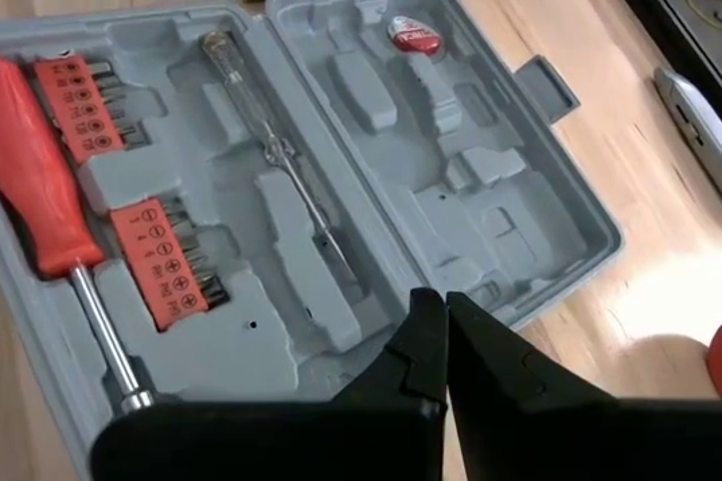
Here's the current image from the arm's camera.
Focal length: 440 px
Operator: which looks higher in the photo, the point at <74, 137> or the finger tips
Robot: In the photo, the point at <74, 137> appears higher than the finger tips.
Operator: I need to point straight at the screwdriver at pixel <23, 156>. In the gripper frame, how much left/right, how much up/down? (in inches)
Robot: Go 5.9in to the left and 1.1in up.
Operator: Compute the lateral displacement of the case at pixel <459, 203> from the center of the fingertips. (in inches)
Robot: Something like 0.7in to the right.
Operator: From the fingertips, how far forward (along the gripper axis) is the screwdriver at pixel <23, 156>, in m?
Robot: Looks like 0.061m.
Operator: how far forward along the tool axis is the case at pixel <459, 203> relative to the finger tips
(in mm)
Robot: 127mm forward.
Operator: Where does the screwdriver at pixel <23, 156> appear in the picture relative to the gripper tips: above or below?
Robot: The screwdriver at pixel <23, 156> appears above the gripper tips in the picture.
